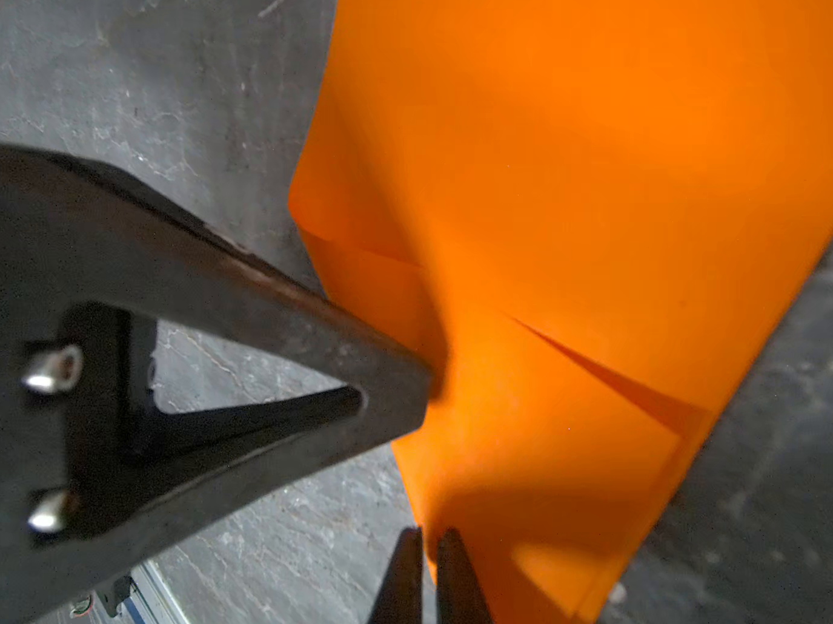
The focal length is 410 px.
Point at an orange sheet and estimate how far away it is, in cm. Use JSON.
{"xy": [602, 136], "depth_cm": 6.5}
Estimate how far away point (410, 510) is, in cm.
10.9
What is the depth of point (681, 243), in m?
0.062
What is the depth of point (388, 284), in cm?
9.7
